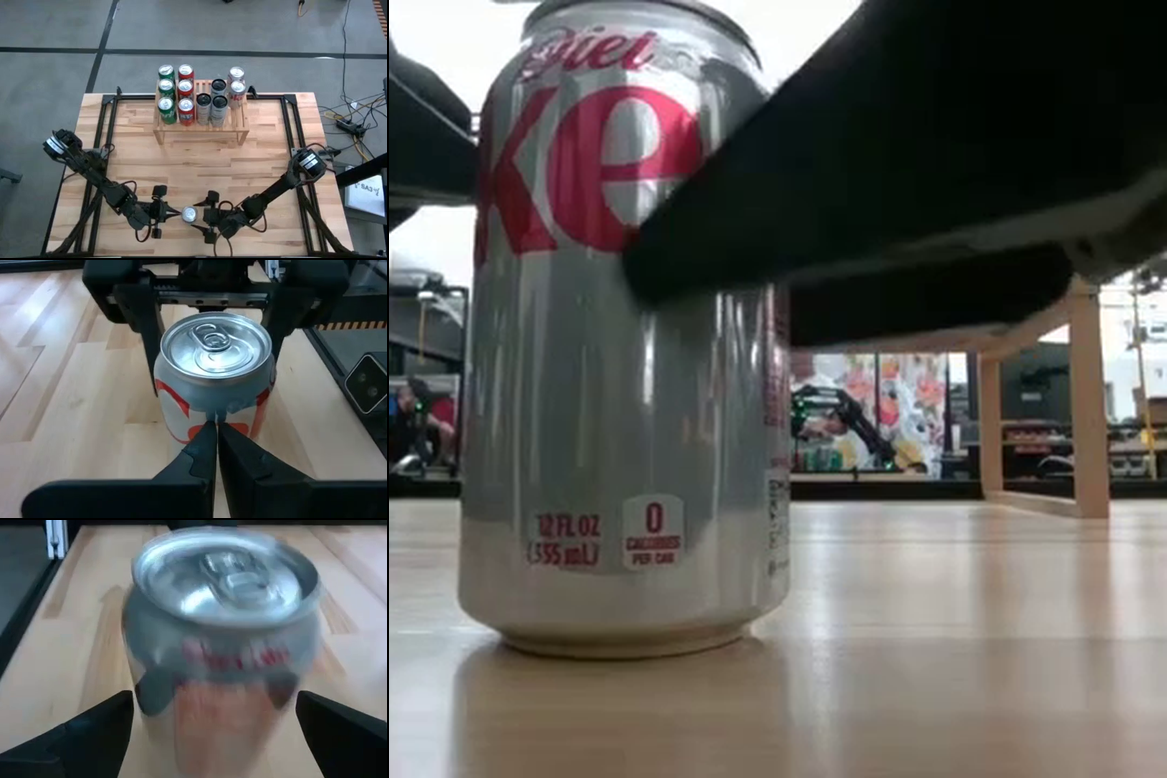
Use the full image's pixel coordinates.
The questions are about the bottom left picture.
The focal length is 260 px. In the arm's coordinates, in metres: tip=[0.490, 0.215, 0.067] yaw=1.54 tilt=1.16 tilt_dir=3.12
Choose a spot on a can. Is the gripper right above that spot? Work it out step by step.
Can: pixel (218, 639)
Spot straight below the gripper: (221, 703)
Offset right in the image ≈ -0.004 m
Offset up in the image ≈ -0.012 m (as if seen from straight overhead; perspective puts the point's pixel above the landing spot)
Image right, in the arm's axes = (cos(yaw), sin(yaw)) = (cos(1.54), sin(1.54)) = (0.031, 1.000)
Image up, in the arm's axes = (-sin(yaw), cos(yaw)) = (-1.000, 0.031)
Move = offset right * image right + offset up * image up = -0.004 * (0.031, 1.000) + (-0.012) * (-1.000, 0.031) = (0.012, -0.004) m
Goal = tip + move = (0.490, 0.215) + (0.012, -0.004) = (0.502, 0.211) m
Distance to move = sqrt(0.012^2 + (-0.004)^2) = 0.013 m
Lined up (within 0.02 m)? 0.013 < 0.02, so yes
